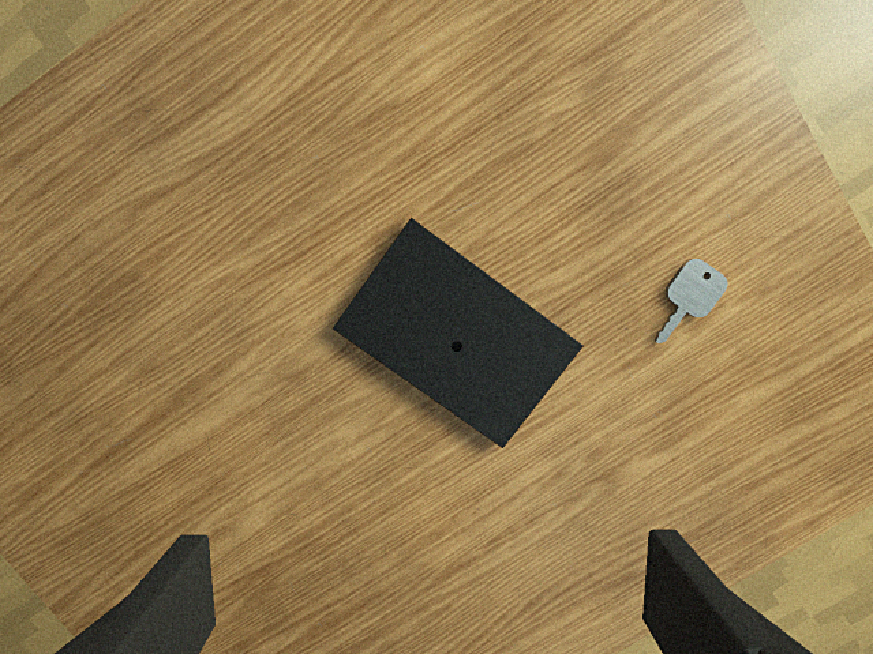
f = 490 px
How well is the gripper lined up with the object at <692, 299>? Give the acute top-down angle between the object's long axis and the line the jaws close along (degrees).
about 57°

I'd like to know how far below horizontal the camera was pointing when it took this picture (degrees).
about 81°

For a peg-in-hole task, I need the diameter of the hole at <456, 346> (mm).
about 6 millimetres

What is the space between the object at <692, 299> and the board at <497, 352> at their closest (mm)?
about 41 millimetres

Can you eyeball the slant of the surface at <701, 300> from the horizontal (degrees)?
about 0°

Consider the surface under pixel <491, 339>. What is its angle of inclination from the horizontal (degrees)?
about 0°

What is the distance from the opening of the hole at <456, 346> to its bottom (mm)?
about 7 millimetres

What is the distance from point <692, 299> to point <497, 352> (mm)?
about 108 millimetres

